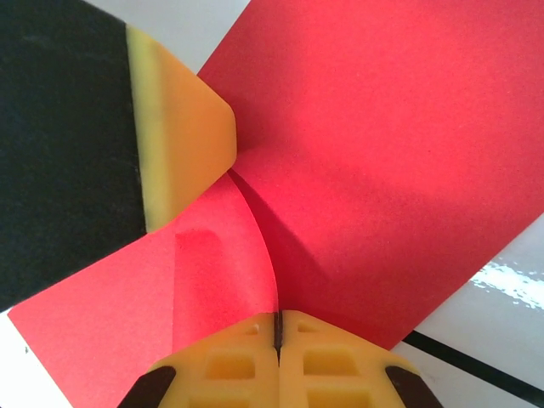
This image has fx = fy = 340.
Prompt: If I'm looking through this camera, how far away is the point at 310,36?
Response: 9.5 cm.

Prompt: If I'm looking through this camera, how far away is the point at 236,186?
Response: 10.0 cm.

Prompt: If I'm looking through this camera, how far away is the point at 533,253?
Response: 7.7 cm.

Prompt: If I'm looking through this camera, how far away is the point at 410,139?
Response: 8.6 cm.

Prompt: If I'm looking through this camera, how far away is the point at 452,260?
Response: 8.2 cm.

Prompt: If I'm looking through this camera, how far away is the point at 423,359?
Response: 8.4 cm.

